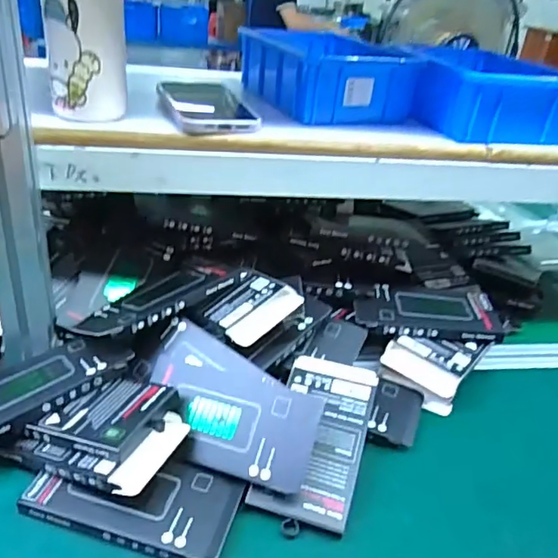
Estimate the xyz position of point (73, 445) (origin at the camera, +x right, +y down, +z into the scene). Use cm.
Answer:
(-15.5, 12.6, 41.8)

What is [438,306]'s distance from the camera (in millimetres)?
614

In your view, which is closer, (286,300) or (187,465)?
(187,465)

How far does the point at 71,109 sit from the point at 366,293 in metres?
0.339

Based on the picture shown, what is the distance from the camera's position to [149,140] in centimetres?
47.7

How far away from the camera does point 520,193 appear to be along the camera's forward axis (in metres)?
1.089

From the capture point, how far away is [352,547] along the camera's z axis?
1.359ft

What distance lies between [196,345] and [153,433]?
3.93 inches

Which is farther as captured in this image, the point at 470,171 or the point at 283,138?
the point at 470,171

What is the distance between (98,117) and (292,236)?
0.253 m

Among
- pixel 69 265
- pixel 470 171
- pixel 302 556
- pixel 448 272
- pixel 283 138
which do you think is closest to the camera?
pixel 302 556

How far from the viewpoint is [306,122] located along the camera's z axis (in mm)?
531

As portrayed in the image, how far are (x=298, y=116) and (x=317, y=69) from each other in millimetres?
49

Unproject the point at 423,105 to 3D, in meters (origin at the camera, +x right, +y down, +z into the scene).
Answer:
(0.144, -0.173, 0.558)

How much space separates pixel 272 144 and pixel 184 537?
325 millimetres

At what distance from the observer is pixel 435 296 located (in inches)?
25.03

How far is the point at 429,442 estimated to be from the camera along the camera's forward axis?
509 mm

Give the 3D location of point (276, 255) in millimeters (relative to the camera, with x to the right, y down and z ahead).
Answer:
(-3, -26, 618)

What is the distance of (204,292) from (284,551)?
0.765 ft

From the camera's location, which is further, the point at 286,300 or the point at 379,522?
the point at 286,300

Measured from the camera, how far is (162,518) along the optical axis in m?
0.405

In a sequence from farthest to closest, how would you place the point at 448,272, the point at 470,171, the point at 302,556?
the point at 470,171 > the point at 448,272 > the point at 302,556

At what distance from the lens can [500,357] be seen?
0.592m
